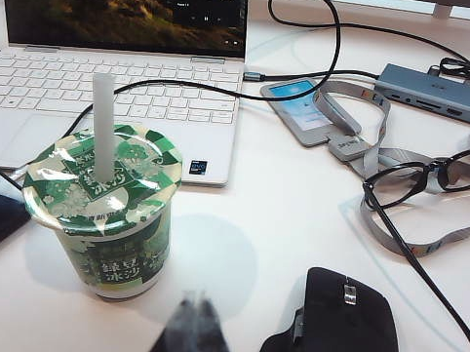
Input: What's the left-right separation from the fingertips to the black mouse at <341, 329> (centimetres)? No need to be exact.
Output: right by 7
Input: up/down in my cam frame to face the black mouse at <341, 329>
Output: down
Input: How far does the green drink cup at <109, 226> sit to either side of the jaws (centimetres)? No need to be exact.
Output: left by 6
Input: How far away does the black mouse at <341, 329> sit from the point where this was shot (centimetres)? No need to be exact.
Output: 24
Input: Tell me whether the jaws would still fall short of the green drink cup at <109, 226> once pushed 5 cm along their axis. Return a boolean.
Output: True
